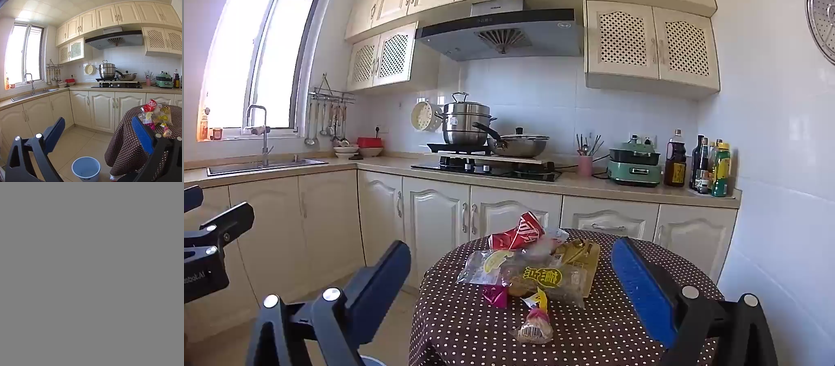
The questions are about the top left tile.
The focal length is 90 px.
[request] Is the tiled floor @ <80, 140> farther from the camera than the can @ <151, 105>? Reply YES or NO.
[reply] YES
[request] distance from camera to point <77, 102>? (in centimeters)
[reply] Roughly 147.5 cm
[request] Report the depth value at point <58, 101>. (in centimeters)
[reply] Roughly 131.2 cm
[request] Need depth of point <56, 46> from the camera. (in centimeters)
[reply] Roughly 176.7 cm
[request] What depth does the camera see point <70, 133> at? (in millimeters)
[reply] Roughly 1427 mm
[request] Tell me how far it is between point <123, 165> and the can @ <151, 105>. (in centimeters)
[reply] Roughly 36.9 cm
